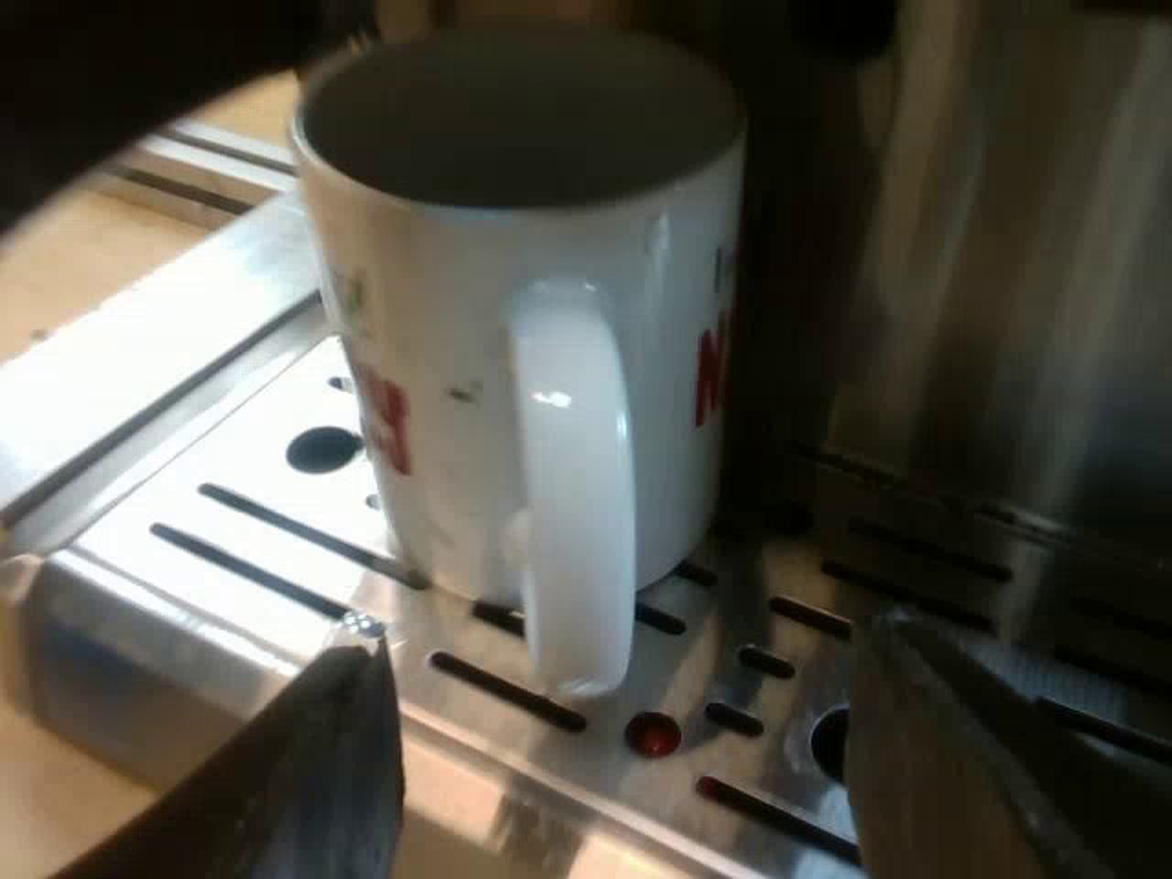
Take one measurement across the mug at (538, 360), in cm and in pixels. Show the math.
Physical span ≈ 7.4 cm
Edges: (358, 401), (730, 318)
Span in pixels = √((730 - 358)² + (401 - 318)²) = 381 px
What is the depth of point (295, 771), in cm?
9.0
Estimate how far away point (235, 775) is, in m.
0.087
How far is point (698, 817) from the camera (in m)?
0.204
